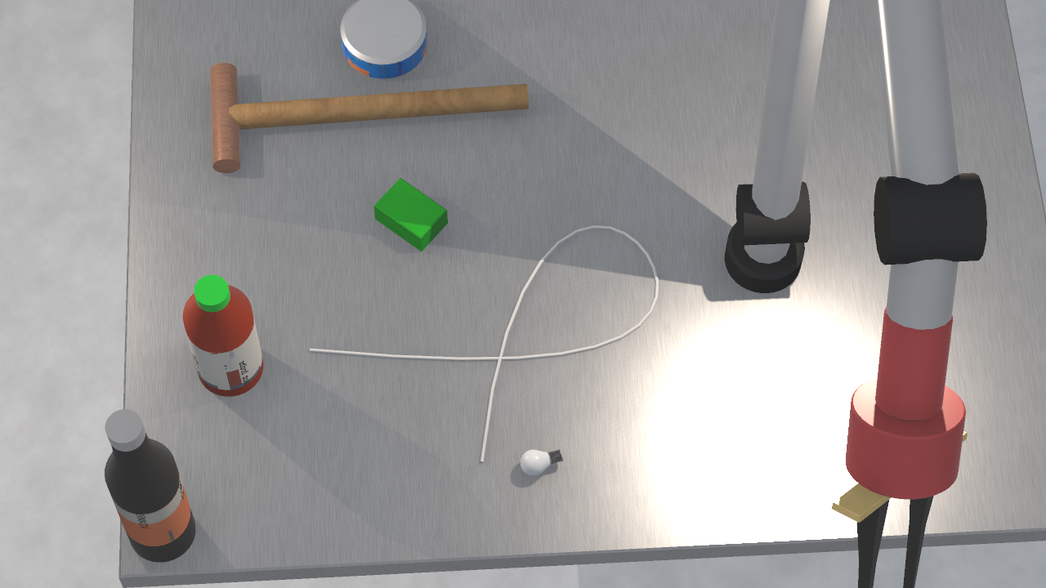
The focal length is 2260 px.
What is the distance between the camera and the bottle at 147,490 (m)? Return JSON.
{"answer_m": 1.88}
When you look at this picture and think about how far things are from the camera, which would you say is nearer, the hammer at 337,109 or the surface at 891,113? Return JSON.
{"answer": "surface at 891,113"}
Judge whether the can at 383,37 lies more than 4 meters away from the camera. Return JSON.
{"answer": false}
